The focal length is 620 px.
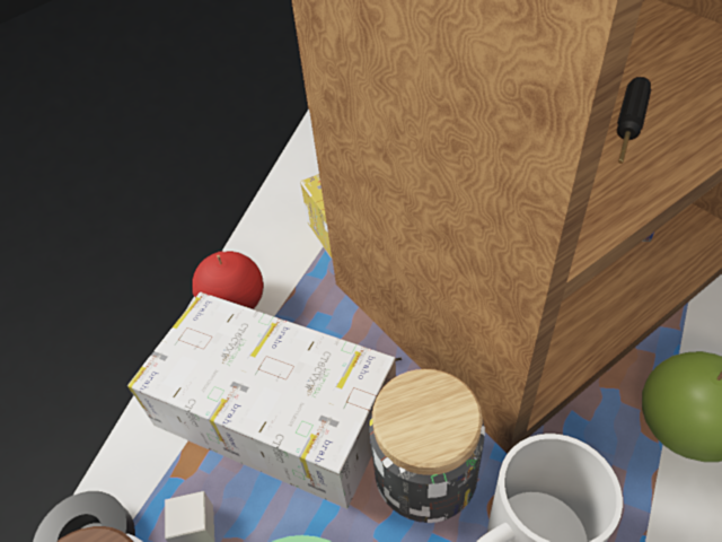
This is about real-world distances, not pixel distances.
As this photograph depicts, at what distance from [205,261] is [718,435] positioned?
43.1 centimetres

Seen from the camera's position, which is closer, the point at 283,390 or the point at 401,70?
the point at 401,70

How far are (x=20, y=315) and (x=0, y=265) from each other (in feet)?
0.767

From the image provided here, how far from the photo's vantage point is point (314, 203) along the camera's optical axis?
2.018 ft

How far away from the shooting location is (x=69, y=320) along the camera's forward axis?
168.7cm

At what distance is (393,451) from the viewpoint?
0.398m

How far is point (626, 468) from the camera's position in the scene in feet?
1.560

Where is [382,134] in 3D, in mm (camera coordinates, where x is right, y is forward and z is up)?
(14, 398, 87)

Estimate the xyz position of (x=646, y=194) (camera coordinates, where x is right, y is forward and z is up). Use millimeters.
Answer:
(180, 393, 48)

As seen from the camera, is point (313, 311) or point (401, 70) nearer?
point (401, 70)

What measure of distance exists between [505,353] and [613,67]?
214 mm

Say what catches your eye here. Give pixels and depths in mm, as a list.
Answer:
- cube [190, 518]: 444 mm
- screwdriver [633, 112]: 424 mm
- jar [426, 445]: 398 mm
- box [266, 395]: 464 mm

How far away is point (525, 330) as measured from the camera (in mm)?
377

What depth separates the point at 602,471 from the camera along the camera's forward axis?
0.390 metres

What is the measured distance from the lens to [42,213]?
1988 millimetres

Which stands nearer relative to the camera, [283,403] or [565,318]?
[283,403]

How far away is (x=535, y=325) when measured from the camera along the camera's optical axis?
0.366 m

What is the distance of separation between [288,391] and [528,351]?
0.593 feet
